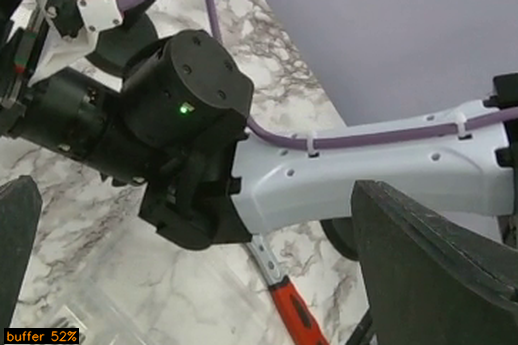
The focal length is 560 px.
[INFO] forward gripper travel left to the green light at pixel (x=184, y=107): 13.3 cm
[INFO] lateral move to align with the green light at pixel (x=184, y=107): left 1.5 cm
